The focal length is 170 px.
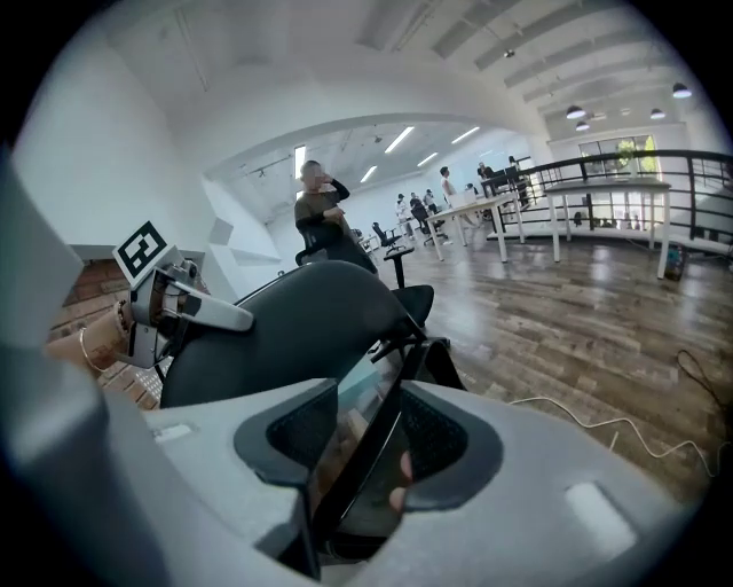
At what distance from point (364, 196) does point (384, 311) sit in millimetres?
5157

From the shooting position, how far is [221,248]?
48.27 inches

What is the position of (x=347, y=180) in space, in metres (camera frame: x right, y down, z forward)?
(-0.646, -3.346, 4.479)

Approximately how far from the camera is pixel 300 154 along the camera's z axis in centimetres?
247.9

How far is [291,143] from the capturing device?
1315 millimetres

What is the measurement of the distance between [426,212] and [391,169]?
2.294 m

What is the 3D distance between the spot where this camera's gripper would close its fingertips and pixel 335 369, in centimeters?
15.8

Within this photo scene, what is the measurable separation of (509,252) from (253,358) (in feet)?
8.943

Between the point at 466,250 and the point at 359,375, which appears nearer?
the point at 359,375

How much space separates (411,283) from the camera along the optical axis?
2.476m

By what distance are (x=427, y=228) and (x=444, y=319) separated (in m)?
3.165

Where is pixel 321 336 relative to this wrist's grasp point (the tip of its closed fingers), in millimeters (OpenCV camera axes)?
(-63, 6, 133)

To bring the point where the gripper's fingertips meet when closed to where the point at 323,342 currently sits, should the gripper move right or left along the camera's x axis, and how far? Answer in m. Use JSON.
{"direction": "left", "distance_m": 0.059}

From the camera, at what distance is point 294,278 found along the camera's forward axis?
246 millimetres

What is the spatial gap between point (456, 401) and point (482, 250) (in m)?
2.987

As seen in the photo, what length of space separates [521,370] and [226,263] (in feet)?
7.301

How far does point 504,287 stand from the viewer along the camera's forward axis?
55.30 inches

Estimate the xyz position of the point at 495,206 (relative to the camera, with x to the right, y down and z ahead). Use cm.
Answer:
(139.3, -98.0, 154.5)

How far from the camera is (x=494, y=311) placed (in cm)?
122.5

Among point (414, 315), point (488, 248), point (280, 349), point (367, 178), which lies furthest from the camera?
point (367, 178)

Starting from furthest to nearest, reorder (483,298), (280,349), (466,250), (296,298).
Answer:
(466,250)
(483,298)
(296,298)
(280,349)

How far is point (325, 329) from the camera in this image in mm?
247

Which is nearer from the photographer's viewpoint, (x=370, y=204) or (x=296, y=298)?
(x=296, y=298)

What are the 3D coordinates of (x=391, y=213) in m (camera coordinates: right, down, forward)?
(0.619, -2.358, 4.708)

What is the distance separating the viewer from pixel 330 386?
3.50 inches

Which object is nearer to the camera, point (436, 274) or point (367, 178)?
point (436, 274)

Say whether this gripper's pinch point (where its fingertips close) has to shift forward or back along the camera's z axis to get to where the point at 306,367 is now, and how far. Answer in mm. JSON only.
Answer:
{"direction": "forward", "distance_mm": 105}
